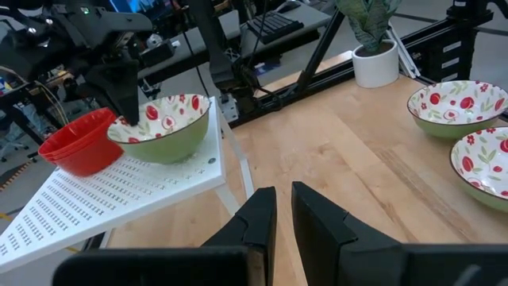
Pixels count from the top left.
### Would lifting the potted plant straight up in the picture leave it on the right side of the image?
yes

### If you cut the photo in half but wanted to keep the potted plant, which half would you keep, right or left?
right

